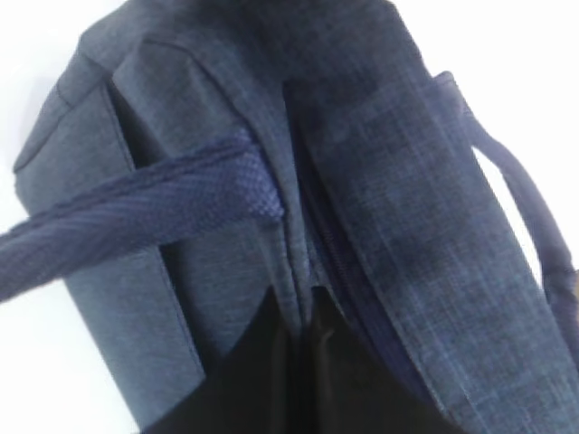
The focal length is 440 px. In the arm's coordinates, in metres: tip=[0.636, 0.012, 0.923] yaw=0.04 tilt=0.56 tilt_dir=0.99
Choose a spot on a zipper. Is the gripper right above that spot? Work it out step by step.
Zipper: at (330, 262)
Spot straight below the gripper: (204, 279)
Gap right in the image ≈ 0.015 m
Gap up in the image ≈ 0.018 m
Image right, in the arm's axes = (cos(yaw), sin(yaw)) = (cos(0.04), sin(0.04)) = (0.999, 0.040)
Image up, in the arm's axes = (-sin(yaw), cos(yaw)) = (-0.040, 0.999)
Move = gap right · image right + gap up · image up = 0.015 · (0.999, 0.040) + 0.018 · (-0.040, 0.999) = (0.014, 0.019) m
Target = tip + move = (0.636, 0.012) + (0.014, 0.019) = (0.650, 0.031) m
Length of the move = √(0.014² + 0.019²) = 0.024 m
Lined up (within 0.02 m)? 0.024 ≥ 0.02, so no
